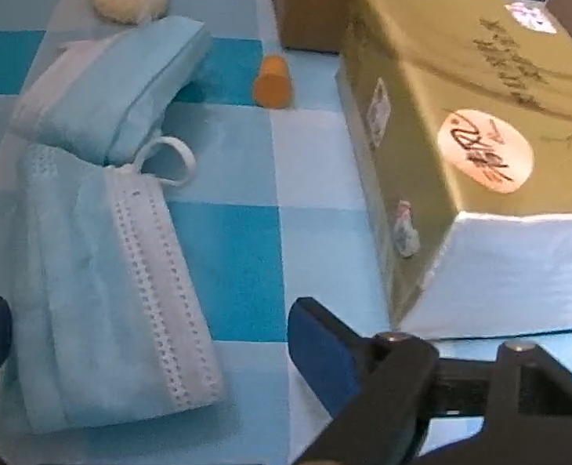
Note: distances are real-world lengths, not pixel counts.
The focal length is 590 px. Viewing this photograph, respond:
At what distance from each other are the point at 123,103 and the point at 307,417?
11.8 centimetres

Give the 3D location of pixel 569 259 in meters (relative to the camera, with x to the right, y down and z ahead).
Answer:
(0.086, 0.010, 0.161)

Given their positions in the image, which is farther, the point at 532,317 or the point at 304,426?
the point at 532,317

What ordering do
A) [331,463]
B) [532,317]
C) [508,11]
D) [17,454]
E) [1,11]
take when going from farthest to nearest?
[1,11] > [508,11] > [532,317] > [17,454] > [331,463]

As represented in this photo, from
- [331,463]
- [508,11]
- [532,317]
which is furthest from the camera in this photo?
[508,11]

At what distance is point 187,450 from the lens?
0.503 feet

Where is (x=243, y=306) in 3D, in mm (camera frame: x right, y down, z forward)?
(-13, 24, 187)

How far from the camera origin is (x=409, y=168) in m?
0.176

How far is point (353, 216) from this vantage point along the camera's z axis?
0.219 m

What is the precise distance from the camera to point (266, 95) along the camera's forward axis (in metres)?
0.248

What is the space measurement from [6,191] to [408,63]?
0.497ft

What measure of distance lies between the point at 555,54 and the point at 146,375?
186mm

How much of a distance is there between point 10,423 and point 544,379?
0.136 meters

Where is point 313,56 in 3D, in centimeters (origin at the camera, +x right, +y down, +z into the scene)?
(1.6, -8.7, 28.4)

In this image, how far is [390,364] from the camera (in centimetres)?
9.8

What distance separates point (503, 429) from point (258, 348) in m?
0.110

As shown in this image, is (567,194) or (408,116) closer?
(567,194)

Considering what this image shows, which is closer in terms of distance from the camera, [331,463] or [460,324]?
[331,463]

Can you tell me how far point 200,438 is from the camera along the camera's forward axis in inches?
6.14

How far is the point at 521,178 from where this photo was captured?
154 millimetres

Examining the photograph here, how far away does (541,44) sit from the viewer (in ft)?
0.678

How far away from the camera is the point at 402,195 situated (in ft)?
0.594

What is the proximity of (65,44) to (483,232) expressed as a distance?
218mm
